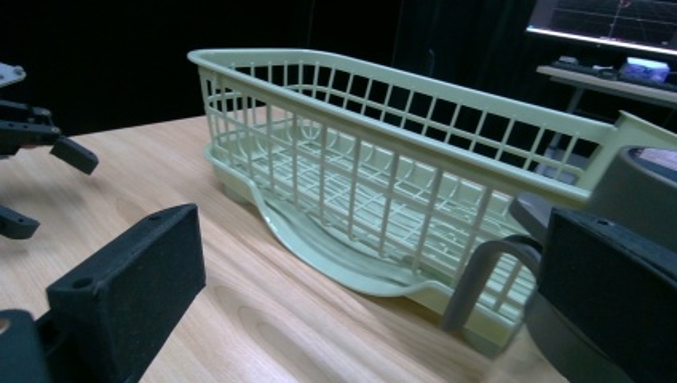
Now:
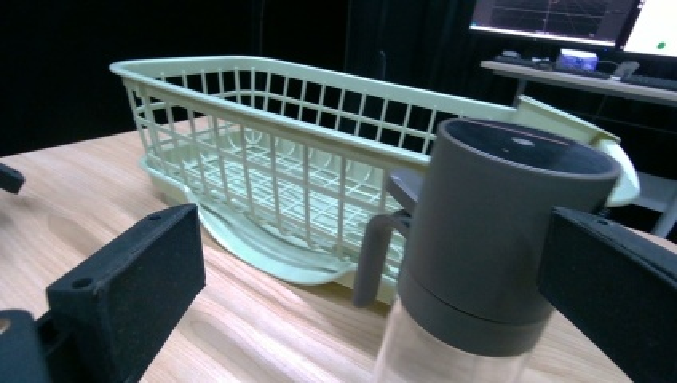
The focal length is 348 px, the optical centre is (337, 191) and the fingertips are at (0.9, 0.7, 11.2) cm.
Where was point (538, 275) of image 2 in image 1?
out of view
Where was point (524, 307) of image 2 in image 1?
out of view
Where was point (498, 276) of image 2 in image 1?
out of view
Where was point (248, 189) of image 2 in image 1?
[311, 188]
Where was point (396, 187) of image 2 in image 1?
[526, 213]
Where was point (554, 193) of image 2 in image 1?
out of view
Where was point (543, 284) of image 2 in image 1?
out of view
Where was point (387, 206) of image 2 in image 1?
[482, 225]
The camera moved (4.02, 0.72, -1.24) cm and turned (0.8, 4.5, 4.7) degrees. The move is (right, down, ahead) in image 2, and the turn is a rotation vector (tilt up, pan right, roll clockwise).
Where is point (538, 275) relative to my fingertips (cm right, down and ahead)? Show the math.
In image 1: out of view, so can't triangulate
Depth by eye: about 9.0 cm
Right of the camera = (x - centre x) * depth / focal length = (538 - 337) * 9.0 / 348 = 5.2 cm
Down from the camera = (y - centre y) * depth / focal length = (275 - 191) * 9.0 / 348 = 2.2 cm
From the fingertips = (right, down, depth) - fingertips = (5.2, 2.2, 9.0) - (0.9, 0.7, 11.2) = (4.3, 1.5, -2.2) cm
If I closed now, would that point be between the fingertips? maybe
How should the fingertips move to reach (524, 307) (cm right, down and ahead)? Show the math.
In image 1: out of view, so can't triangulate
Depth by eye: about 11.1 cm
Right of the camera = (x - centre x) * depth / focal length = (524 - 337) * 11.1 / 348 = 6.0 cm
Down from the camera = (y - centre y) * depth / focal length = (307 - 191) * 11.1 / 348 = 3.7 cm
From the fingertips = (right, down, depth) - fingertips = (6.0, 3.7, 11.1) - (0.9, 0.7, 11.2) = (5.1, 3.0, -0.1) cm
If I closed now, would that point be between the fingertips? no
